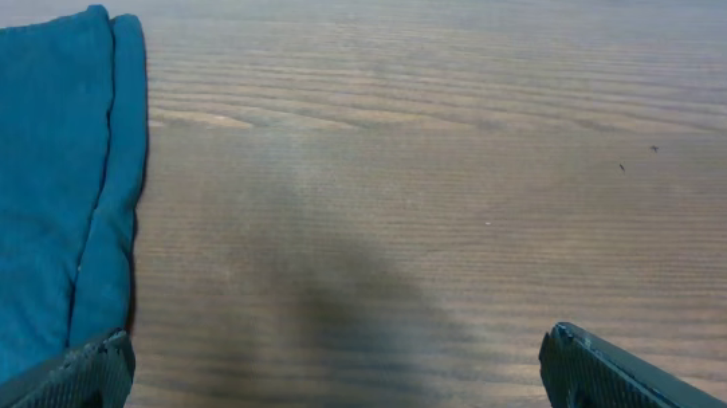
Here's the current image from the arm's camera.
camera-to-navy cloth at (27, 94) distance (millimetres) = 303
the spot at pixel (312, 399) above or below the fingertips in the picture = below
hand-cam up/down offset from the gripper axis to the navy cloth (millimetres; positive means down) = -1
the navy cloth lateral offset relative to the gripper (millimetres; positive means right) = -219
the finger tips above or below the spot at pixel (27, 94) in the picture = below
